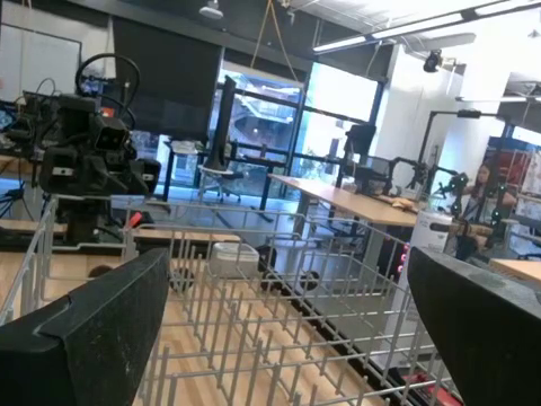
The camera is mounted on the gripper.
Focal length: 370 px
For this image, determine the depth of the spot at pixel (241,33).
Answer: 478.8 cm
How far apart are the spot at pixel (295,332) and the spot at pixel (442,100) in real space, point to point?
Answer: 545.6 cm
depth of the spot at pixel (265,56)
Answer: 491.2 cm
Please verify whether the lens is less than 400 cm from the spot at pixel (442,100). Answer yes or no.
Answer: no
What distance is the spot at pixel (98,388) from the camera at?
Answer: 6.9 cm
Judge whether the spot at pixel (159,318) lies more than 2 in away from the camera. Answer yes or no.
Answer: yes
